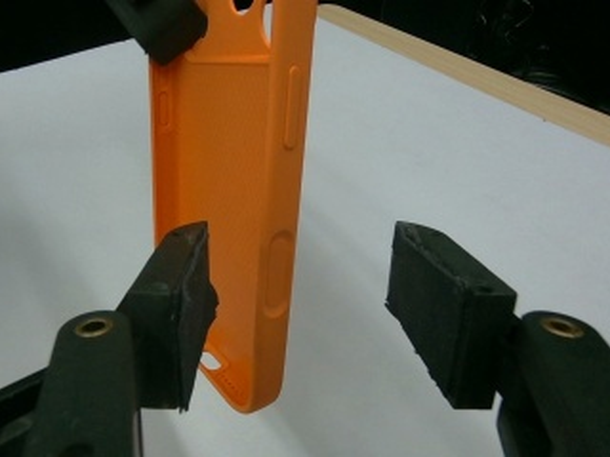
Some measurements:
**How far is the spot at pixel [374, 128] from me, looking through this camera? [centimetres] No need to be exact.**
Approximately 38 cm

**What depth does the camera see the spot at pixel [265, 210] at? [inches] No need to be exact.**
Approximately 4 in

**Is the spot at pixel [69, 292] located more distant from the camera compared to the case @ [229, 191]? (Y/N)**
Y

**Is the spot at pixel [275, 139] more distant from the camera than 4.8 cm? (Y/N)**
Y

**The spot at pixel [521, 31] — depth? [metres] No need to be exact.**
Approximately 1.78 m

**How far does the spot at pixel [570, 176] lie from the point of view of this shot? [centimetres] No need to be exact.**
Approximately 34 cm

